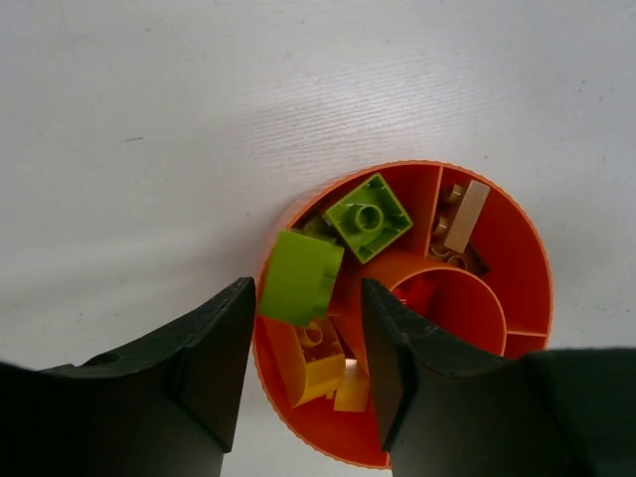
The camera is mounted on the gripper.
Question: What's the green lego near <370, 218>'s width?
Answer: about 2.8 cm

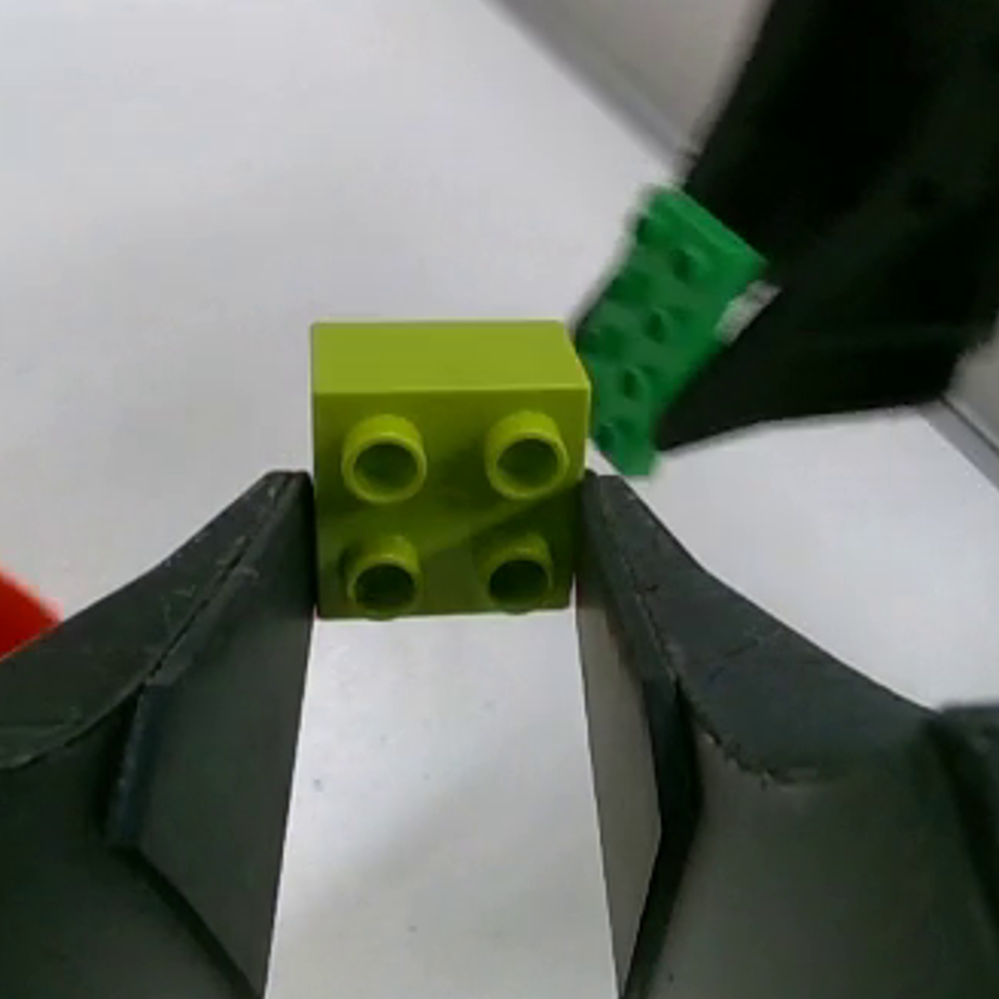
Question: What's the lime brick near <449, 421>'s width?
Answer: about 3.0 cm

